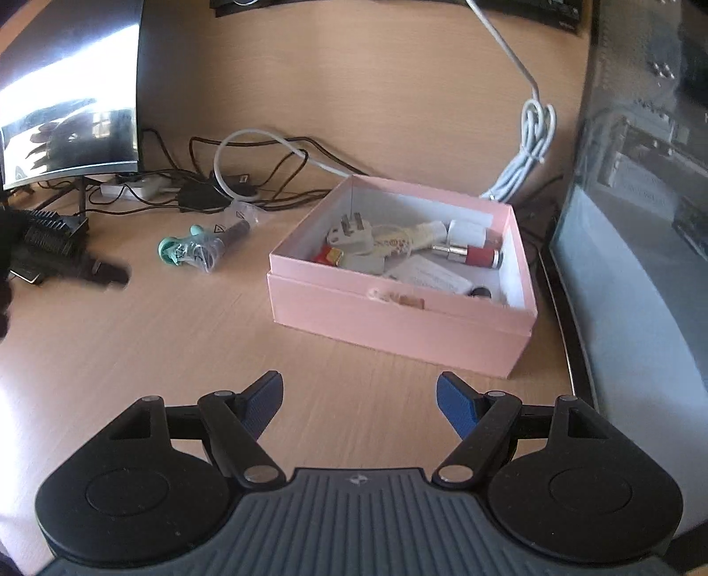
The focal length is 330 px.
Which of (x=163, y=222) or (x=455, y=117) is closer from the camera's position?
(x=455, y=117)

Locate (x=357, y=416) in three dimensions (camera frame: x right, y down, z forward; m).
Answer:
(-0.001, 0.079, 0.214)

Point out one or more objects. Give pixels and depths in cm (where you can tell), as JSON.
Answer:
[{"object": "desk", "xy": [155, 346], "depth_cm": 24.8}, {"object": "white plug", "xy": [350, 235], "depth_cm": 33.4}, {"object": "clear bag", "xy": [202, 248]}, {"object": "pink box", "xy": [401, 317], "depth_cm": 23.0}]

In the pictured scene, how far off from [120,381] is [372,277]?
0.221m

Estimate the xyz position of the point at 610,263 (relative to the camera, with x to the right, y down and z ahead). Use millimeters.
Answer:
(192, -27, 198)

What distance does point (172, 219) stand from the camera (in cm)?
42.9

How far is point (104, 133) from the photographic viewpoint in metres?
0.337

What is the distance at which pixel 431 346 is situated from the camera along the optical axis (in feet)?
0.783

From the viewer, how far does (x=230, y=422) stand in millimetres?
74

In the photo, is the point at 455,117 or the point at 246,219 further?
the point at 246,219

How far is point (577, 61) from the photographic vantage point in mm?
251

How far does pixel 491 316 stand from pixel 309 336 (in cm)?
14.4

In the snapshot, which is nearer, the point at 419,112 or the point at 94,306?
the point at 94,306

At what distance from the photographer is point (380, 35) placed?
311 millimetres

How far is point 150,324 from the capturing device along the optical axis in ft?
0.873

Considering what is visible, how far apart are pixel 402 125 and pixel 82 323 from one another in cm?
44.4

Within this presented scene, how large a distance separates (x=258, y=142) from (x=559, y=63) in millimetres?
430

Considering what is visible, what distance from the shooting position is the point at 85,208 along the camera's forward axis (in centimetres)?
46.5
